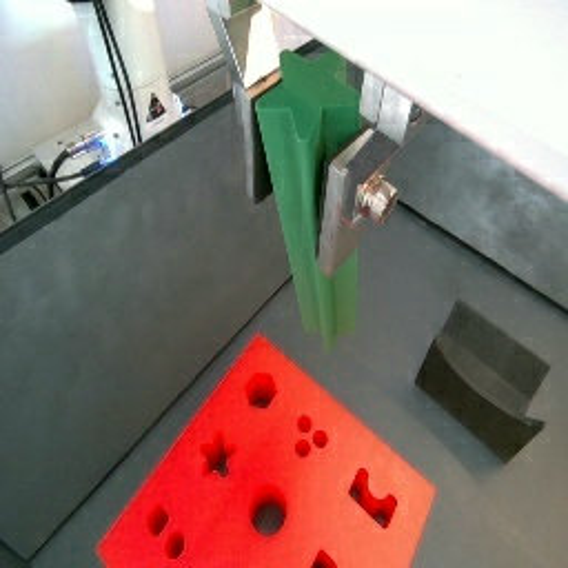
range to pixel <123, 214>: 40.8 cm
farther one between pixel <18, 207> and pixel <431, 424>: pixel <18, 207>
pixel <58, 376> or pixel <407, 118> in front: pixel <407, 118>
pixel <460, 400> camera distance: 40.8 cm
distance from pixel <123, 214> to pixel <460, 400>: 43.1 cm
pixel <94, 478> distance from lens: 38.5 cm
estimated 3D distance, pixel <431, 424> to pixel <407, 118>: 39.8 cm
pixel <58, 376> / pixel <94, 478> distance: 9.5 cm
